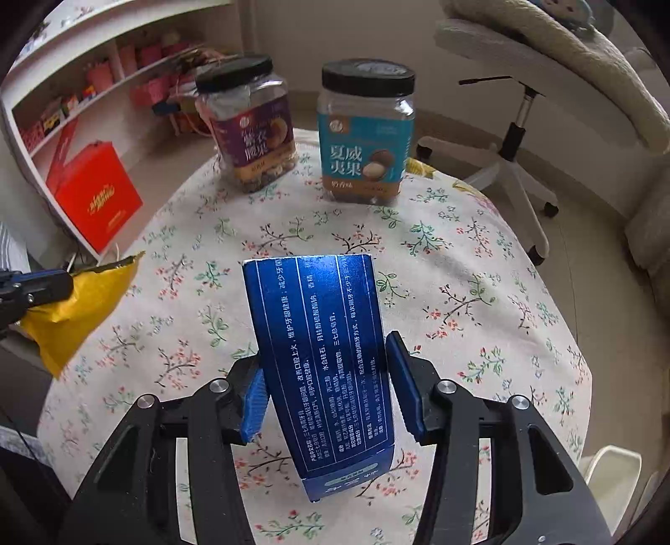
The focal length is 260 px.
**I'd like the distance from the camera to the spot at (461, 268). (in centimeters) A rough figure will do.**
Roughly 25 cm from the viewpoint.

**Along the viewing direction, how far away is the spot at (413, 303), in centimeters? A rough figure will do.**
24 cm.

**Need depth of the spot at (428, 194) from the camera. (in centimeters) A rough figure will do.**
Depth: 32 cm.

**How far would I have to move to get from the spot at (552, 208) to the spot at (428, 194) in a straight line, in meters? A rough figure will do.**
0.77 m

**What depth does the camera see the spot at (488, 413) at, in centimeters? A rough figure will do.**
Somewhere near 7 cm.

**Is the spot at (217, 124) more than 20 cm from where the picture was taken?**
yep

